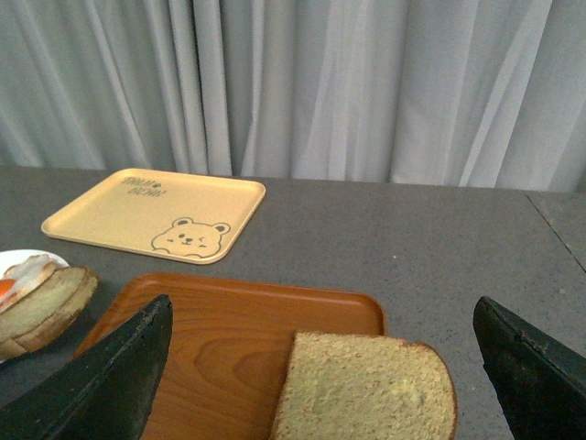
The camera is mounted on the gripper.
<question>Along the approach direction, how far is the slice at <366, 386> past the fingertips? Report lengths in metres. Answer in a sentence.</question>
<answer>The approach-axis offset between the TCP and the slice at <366, 386> is 0.127 metres.</answer>
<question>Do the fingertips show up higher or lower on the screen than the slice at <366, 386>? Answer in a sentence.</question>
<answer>The fingertips are higher in the picture.</answer>
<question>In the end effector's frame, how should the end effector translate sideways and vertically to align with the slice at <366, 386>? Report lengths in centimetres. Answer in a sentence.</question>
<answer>To center the slice at <366, 386> on the tool axis, the gripper moves 5.5 centimetres right and 21.0 centimetres down.</answer>
